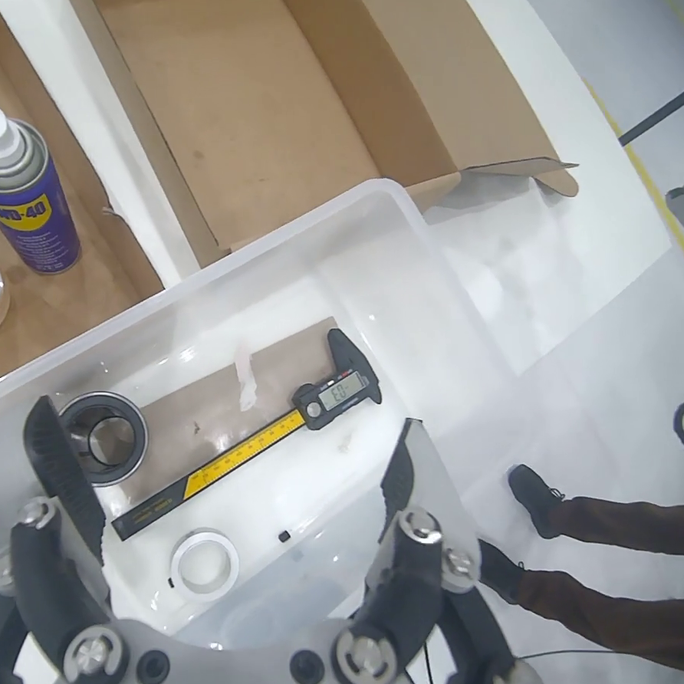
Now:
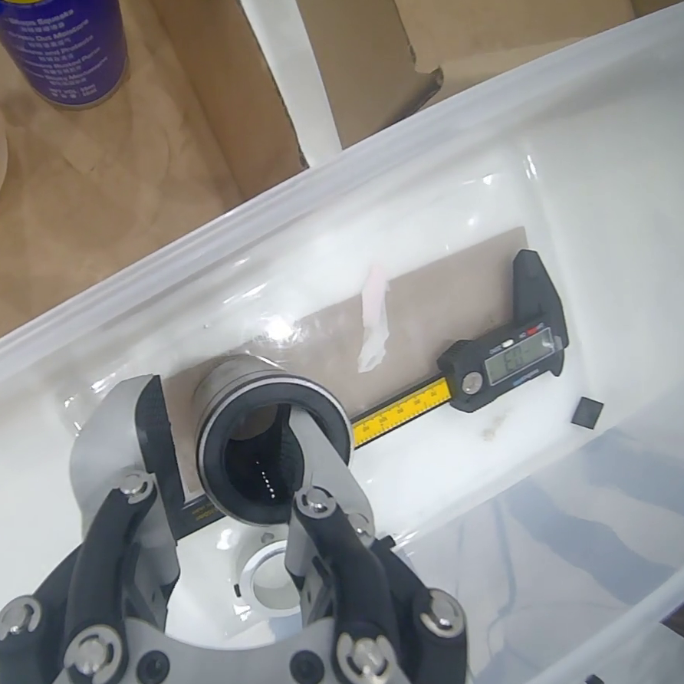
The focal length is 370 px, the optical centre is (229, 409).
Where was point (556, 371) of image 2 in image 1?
[376, 400]
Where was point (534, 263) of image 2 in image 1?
[340, 335]
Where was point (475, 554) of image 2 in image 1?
[347, 533]
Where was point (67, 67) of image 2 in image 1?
[46, 255]
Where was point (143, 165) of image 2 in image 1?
[91, 300]
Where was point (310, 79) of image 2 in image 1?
[186, 250]
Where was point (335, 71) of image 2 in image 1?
[196, 246]
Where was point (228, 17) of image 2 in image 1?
[126, 232]
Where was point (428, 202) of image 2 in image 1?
[266, 307]
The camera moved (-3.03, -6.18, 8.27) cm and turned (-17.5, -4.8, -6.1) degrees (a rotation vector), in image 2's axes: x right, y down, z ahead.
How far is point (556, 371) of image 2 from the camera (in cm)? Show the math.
In image 1: (376, 400)
Lens distortion: too large to triangulate
Depth by eye ≈ 19.6 cm
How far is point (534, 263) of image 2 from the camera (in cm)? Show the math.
In image 1: (340, 335)
Lens distortion: too large to triangulate
Depth by eye ≈ 17.8 cm
